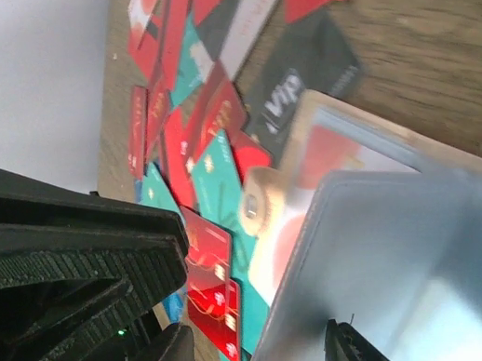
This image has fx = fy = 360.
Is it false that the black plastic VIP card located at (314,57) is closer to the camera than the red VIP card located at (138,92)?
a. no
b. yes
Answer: a.
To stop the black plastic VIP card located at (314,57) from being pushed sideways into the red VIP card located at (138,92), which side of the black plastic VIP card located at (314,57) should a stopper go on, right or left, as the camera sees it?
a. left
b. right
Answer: a.
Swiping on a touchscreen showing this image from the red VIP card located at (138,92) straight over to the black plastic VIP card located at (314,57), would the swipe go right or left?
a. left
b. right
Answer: b.
